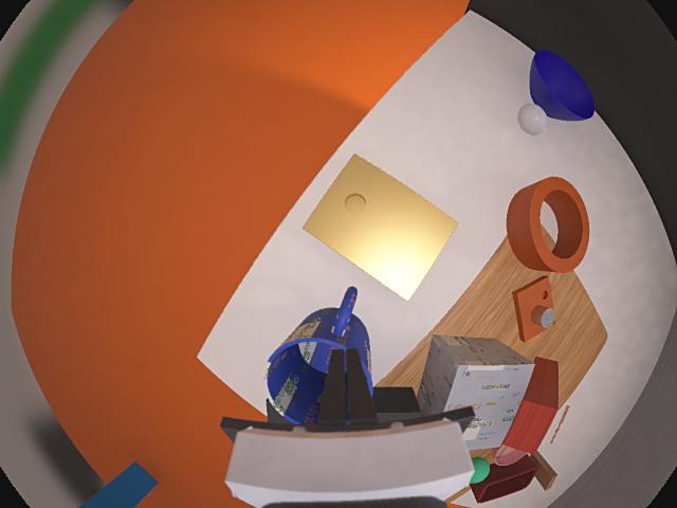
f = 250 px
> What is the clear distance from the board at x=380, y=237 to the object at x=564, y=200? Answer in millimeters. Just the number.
71
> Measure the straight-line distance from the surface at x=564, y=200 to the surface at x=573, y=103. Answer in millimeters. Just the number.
188
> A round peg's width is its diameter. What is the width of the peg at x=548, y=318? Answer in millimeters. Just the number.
24
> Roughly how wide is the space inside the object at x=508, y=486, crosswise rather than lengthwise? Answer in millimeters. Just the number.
49
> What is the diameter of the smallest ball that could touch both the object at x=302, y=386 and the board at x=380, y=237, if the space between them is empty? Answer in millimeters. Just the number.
24
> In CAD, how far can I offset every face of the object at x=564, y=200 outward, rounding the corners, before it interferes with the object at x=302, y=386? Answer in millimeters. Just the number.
184
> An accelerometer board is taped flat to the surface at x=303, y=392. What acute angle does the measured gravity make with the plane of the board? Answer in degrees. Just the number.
0
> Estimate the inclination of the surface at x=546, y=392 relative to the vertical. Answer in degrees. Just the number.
0
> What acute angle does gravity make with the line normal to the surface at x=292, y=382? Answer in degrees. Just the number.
90
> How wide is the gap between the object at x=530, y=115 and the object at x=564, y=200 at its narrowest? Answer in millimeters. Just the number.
66
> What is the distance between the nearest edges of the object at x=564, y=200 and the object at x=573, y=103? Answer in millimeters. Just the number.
100
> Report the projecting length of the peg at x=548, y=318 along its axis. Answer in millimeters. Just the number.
22
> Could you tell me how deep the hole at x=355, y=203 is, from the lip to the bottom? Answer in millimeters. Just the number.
11
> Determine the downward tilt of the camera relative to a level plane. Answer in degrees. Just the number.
84
